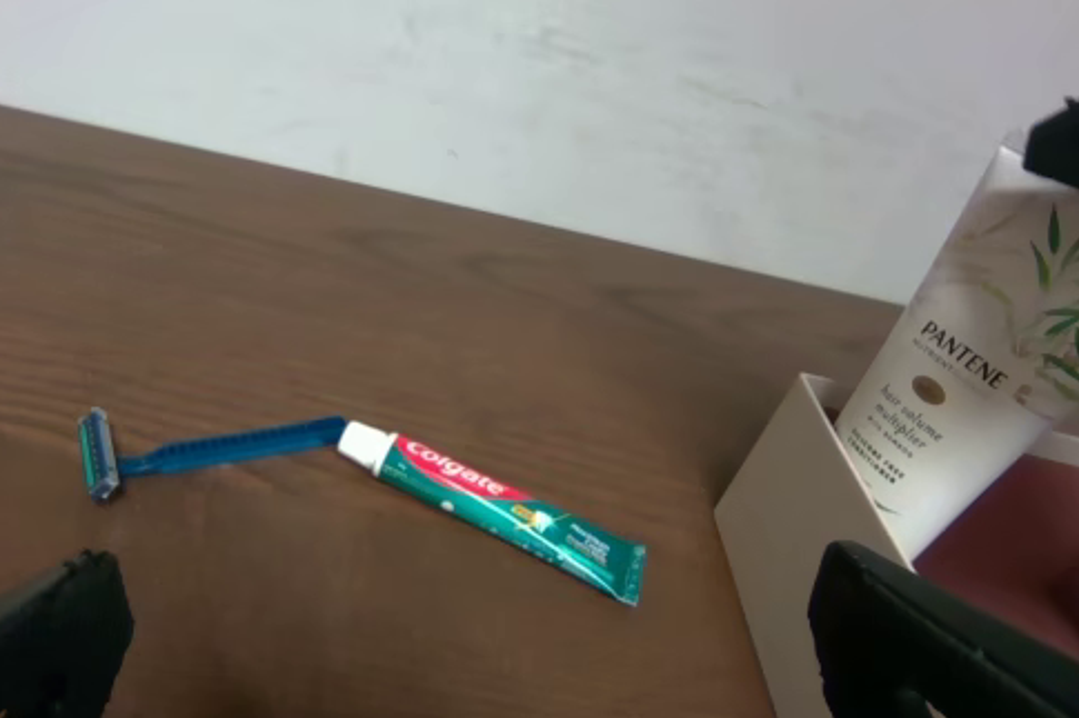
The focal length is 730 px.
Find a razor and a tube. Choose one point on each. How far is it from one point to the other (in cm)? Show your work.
Razor: at (216, 450), depth ≈ 31.9 cm
Tube: at (604, 559), depth ≈ 31.3 cm
Gap across the image ≈ 17.6 cm
Depth gap = 31.9 - 31.3 = 0.6 cm
Total distance = √(gap across the image² + depth gap²) = √(17.6² + 0.6²) = 17.6 cm
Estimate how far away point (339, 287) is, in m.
0.466
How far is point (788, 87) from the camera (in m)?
0.562
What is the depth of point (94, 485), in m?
0.281
